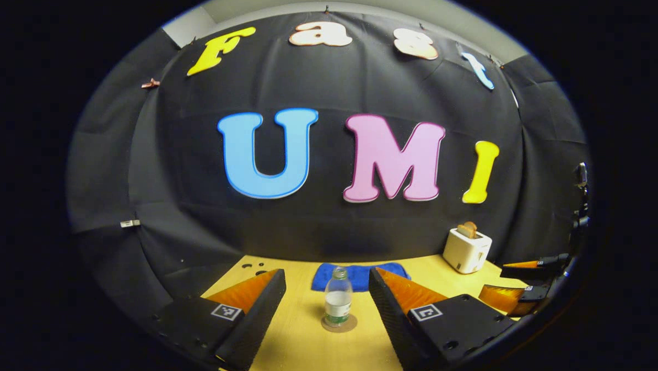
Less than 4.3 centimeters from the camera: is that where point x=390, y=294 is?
No
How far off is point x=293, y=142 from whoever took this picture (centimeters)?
48.6 centimeters
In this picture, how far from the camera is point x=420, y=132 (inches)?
19.4 inches
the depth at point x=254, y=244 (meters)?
0.579 meters
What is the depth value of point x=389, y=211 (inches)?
21.7 inches
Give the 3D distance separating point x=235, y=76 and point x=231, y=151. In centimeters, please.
31.1 centimeters
